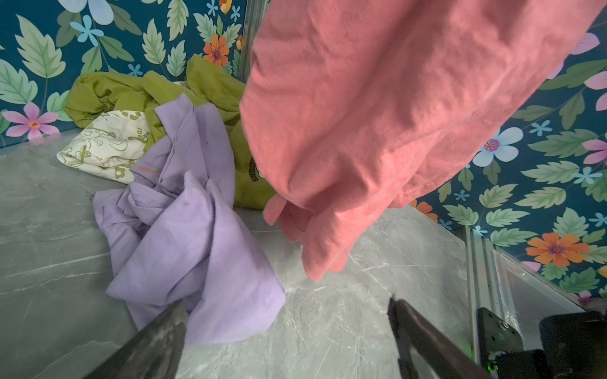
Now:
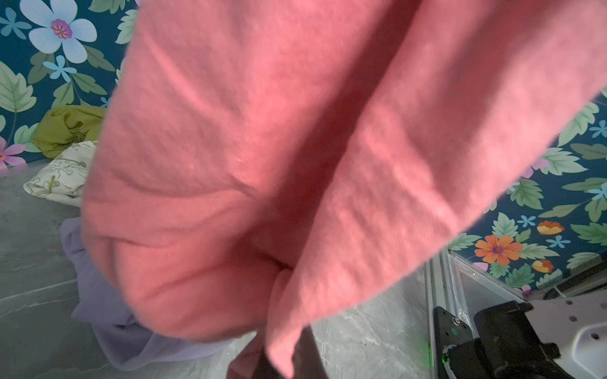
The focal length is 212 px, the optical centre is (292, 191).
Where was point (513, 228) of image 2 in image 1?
[582, 227]
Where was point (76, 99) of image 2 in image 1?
[104, 65]
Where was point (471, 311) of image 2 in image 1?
[520, 316]
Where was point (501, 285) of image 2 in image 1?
[554, 289]
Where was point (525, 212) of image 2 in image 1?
[602, 210]
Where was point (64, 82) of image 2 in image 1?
[91, 46]
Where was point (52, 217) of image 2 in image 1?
[84, 188]
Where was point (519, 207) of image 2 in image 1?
[595, 202]
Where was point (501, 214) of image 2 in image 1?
[568, 210]
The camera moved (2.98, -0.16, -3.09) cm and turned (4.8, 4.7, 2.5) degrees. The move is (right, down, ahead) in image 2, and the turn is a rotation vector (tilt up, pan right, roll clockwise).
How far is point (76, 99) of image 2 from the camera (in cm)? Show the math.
In image 1: (104, 65)
Lens distortion: small, but non-square pixels can throw off triangulation
Depth by eye ≈ 38.2 cm
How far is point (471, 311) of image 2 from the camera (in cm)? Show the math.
In image 1: (520, 316)
Lens distortion: small, but non-square pixels can throw off triangulation
Depth by eye ≈ 45.6 cm
